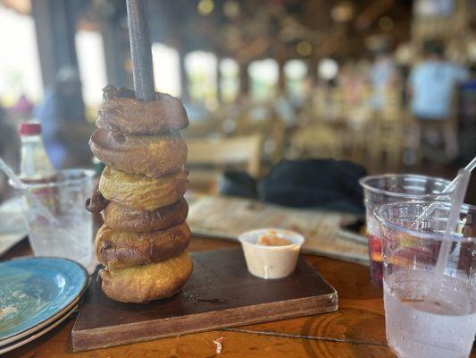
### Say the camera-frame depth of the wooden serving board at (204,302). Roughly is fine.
0.53m or so.

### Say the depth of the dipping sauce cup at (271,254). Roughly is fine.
0.57m or so.

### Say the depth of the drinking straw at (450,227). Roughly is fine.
0.44m or so.

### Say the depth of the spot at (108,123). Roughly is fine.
0.49m or so.

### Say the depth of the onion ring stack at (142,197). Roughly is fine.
0.50m or so.

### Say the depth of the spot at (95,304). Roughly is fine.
0.52m or so.

